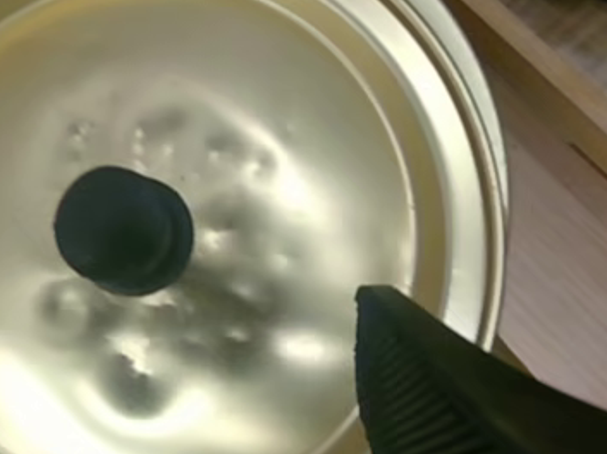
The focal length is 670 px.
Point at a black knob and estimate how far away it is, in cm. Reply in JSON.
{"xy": [126, 229], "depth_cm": 13.4}
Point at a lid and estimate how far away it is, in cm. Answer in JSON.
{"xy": [250, 102], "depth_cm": 16.6}
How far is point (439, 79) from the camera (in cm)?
16.4
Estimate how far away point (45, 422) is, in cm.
15.8
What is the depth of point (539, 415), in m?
0.069
